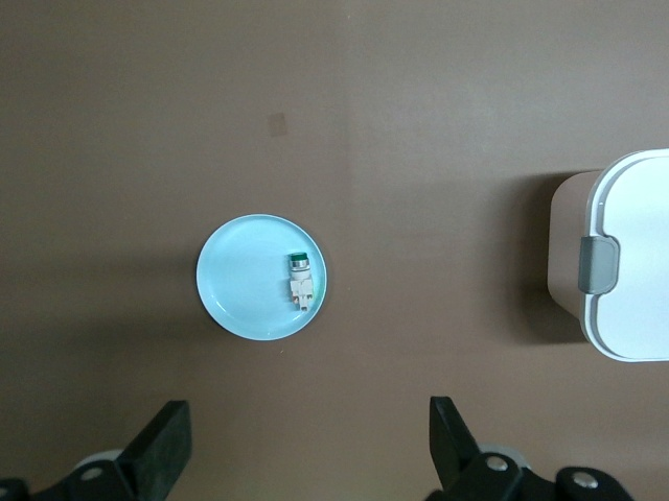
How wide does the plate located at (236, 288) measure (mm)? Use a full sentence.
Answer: The plate located at (236, 288) measures 186 mm across.
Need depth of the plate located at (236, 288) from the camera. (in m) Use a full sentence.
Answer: The z-distance from the camera to the plate located at (236, 288) is 0.587 m.
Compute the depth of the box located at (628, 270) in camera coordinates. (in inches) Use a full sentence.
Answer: The estimated depth of the box located at (628, 270) from the camera is 17.3 in.
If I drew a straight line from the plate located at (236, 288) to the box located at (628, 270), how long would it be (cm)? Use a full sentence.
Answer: A straight line from the plate located at (236, 288) to the box located at (628, 270) would be 48.9 cm long.
